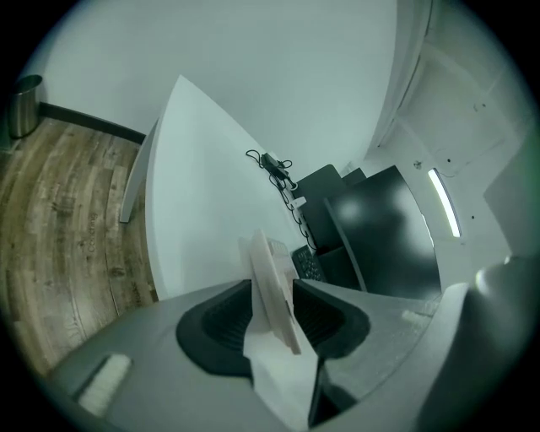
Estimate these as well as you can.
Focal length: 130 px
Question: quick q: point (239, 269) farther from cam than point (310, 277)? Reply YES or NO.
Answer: NO

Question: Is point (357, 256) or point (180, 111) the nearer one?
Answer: point (180, 111)

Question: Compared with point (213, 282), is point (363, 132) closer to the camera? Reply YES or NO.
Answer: NO

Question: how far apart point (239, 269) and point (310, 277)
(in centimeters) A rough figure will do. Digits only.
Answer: 20

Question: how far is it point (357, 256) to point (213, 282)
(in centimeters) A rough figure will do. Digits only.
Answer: 40

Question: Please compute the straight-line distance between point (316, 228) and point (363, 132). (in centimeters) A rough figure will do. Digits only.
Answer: 198

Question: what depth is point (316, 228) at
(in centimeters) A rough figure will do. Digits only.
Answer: 53

